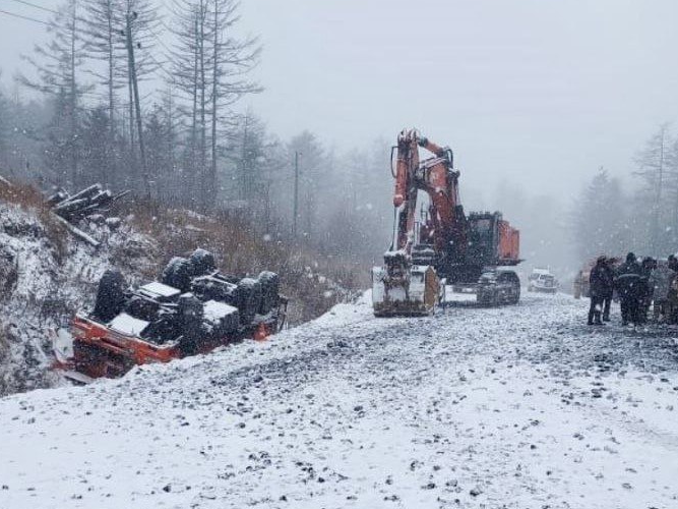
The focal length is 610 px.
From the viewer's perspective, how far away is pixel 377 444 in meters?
5.83

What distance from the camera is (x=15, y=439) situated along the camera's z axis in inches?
241

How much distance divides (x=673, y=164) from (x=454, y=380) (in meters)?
69.9

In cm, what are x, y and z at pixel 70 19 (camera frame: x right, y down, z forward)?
(-1751, -1529, 3961)

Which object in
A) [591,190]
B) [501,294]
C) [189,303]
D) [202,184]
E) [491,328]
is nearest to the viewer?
[189,303]

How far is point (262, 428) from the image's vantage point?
645 cm

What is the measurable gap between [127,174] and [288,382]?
1221 inches

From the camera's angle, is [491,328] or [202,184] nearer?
[491,328]

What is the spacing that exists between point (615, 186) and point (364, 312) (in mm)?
66961

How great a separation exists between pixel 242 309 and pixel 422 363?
4.98 metres

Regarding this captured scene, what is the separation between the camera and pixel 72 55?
4011 cm

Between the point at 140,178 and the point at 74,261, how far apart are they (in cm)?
2153

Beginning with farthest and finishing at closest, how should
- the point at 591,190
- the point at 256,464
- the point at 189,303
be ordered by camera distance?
the point at 591,190 > the point at 189,303 > the point at 256,464

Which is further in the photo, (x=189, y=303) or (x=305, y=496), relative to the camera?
(x=189, y=303)

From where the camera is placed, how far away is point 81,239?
16269 millimetres

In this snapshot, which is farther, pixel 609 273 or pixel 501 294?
pixel 501 294

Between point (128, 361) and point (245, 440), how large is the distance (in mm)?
5191

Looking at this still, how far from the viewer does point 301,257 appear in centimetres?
2614

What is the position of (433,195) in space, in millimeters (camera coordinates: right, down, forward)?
(3097, -1914, 20039)

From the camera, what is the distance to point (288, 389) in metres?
8.11

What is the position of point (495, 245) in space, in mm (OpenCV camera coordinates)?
(5739, -317, 22469)

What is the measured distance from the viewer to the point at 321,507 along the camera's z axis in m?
4.43

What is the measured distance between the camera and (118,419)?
22.2ft
